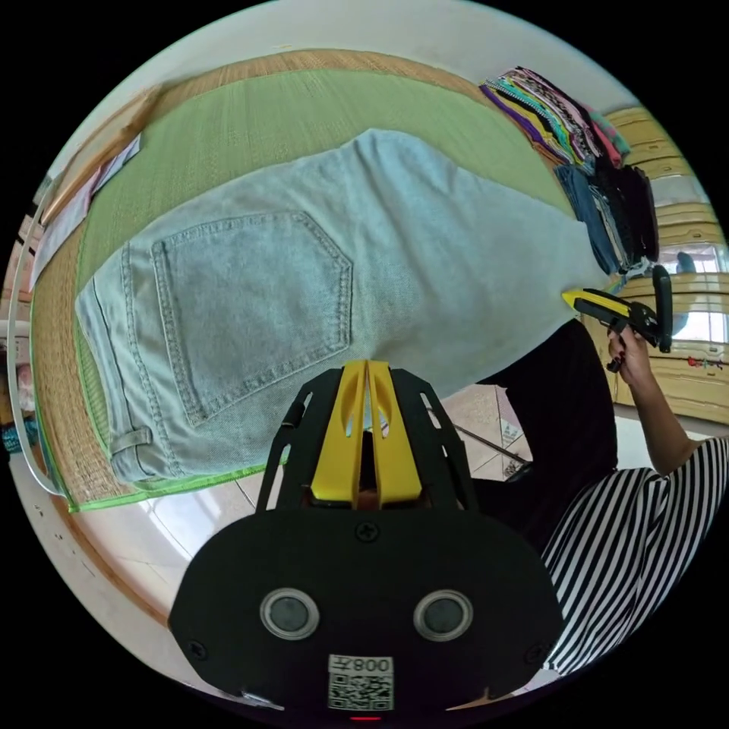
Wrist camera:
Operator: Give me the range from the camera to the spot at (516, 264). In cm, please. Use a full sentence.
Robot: Along the camera's viewing axis, the spot at (516, 264) is 27.9 centimetres out.
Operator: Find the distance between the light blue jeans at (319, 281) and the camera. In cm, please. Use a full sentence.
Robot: From the lens, the light blue jeans at (319, 281) is about 20.8 centimetres away.
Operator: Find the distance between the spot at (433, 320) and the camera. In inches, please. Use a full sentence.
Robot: The range from the camera to the spot at (433, 320) is 9.7 inches.
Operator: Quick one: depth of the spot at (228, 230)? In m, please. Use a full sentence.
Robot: The distance from the camera to the spot at (228, 230) is 0.168 metres.
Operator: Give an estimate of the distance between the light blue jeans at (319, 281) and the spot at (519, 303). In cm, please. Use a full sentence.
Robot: The Euclidean distance from the light blue jeans at (319, 281) to the spot at (519, 303) measures 29.8 centimetres.
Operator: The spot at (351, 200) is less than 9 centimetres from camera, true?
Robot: no
